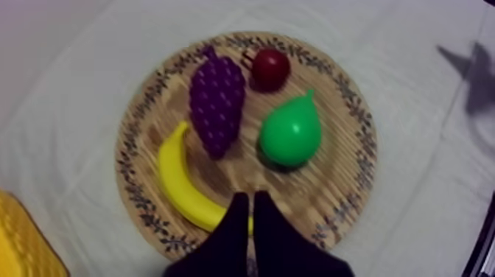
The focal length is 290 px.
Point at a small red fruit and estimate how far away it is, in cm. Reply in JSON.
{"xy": [270, 68], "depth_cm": 33.5}
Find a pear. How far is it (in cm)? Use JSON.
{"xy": [291, 132], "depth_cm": 28.8}
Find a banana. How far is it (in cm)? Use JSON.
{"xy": [181, 180], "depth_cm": 30.1}
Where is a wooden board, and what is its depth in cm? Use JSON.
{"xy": [356, 118], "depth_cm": 34.5}
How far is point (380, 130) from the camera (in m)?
0.35
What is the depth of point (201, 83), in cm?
32.6
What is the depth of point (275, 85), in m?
0.35
